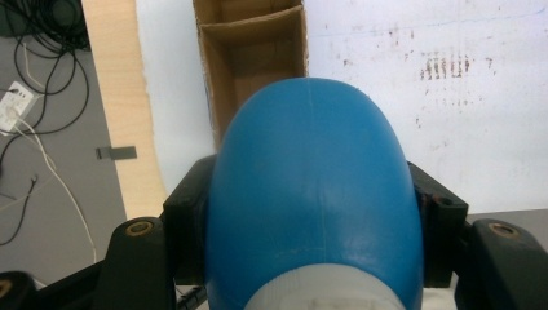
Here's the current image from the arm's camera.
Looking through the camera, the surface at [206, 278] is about 3.0 in away.
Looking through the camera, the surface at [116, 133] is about 18.7 in away.
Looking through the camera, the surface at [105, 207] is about 46.5 in away.
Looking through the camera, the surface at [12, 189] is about 46.5 in away.
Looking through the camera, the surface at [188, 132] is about 18.1 in away.
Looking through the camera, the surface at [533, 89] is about 16.8 in away.
